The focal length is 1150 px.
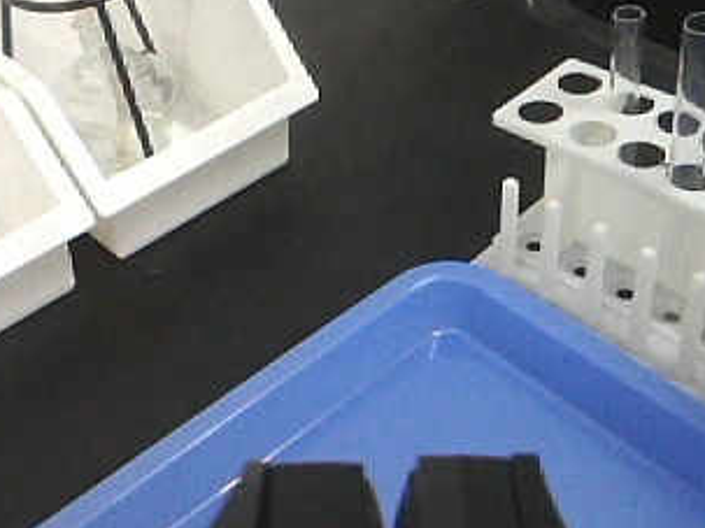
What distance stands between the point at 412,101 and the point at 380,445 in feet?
0.965

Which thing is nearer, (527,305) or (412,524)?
(412,524)

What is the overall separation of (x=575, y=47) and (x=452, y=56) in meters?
0.087

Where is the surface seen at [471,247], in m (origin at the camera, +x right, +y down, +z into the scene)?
(0.067, -0.009, 0.649)

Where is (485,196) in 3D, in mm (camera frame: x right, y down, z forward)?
(79, -40, 684)

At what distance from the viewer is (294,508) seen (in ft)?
0.362

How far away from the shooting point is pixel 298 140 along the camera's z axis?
2.434 ft

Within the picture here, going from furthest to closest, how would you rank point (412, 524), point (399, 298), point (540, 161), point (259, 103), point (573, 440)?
point (540, 161)
point (259, 103)
point (399, 298)
point (573, 440)
point (412, 524)

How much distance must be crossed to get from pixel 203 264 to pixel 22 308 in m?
0.101

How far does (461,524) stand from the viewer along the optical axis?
104 millimetres

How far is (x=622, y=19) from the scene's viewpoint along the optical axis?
545mm

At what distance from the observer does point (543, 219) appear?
1.989 feet

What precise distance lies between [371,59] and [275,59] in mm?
149

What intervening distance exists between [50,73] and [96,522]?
308mm

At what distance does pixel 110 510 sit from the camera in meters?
0.498

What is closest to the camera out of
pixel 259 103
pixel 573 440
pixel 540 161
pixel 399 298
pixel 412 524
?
pixel 412 524

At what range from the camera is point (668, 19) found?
37.41 inches

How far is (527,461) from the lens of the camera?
0.381 ft

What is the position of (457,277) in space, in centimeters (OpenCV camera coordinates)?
(5.4, 0.7, 58.5)

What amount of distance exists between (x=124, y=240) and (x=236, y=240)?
2.50 inches

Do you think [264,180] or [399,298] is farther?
[264,180]

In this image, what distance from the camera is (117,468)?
0.552m

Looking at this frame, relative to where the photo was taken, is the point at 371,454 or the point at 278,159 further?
the point at 278,159
